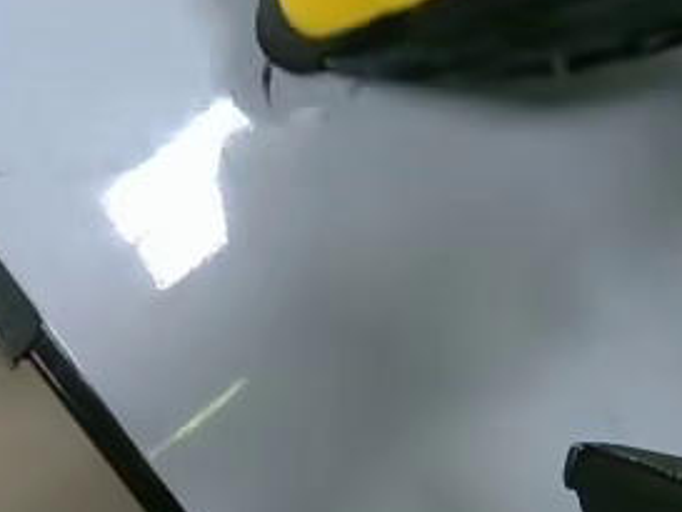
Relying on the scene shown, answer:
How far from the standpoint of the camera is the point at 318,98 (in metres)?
0.18

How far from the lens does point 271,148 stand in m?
0.17

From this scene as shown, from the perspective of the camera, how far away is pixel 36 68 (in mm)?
163

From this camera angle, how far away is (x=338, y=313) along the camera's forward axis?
169mm

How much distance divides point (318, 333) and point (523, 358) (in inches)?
1.44

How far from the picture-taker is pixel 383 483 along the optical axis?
0.16m

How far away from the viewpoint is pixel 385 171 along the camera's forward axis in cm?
18.0

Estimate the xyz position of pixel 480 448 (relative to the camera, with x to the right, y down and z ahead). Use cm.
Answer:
(2.3, 3.3, 16.9)

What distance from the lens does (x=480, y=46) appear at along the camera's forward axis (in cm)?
17.3

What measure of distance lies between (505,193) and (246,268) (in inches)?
1.98

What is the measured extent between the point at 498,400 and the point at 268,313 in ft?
0.14

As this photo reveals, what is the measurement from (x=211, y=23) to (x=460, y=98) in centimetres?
4.7

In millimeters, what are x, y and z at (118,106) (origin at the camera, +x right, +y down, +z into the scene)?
(-37, -25, 167)

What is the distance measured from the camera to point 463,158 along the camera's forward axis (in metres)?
0.18

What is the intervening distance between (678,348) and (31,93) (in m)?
0.12

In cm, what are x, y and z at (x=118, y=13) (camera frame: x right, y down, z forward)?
(-3.8, -4.1, 17.1)

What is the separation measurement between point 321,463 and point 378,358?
0.02 metres

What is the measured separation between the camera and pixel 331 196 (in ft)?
0.57
